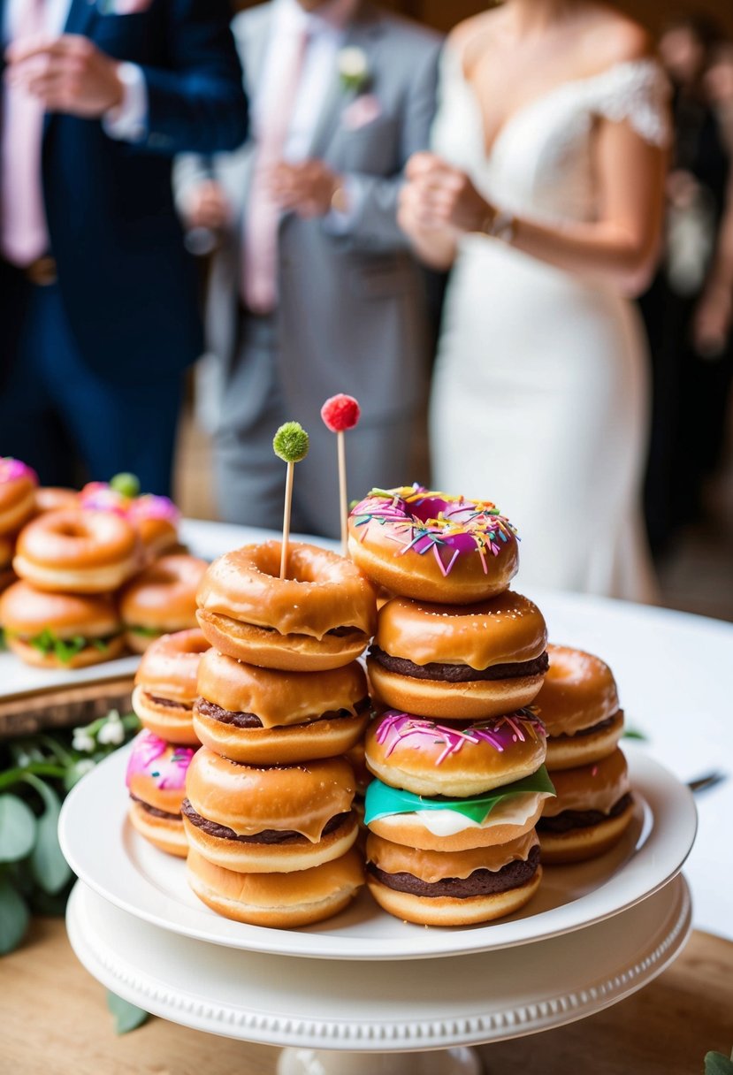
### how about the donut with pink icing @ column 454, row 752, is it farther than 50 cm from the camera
yes

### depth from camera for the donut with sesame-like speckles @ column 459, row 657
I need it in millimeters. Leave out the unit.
787

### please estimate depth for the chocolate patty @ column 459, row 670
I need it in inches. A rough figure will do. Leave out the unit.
31

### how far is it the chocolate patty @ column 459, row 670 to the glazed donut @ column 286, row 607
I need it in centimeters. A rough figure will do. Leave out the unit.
9

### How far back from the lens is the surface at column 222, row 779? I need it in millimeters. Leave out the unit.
797

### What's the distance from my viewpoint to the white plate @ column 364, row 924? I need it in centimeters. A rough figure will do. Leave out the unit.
81

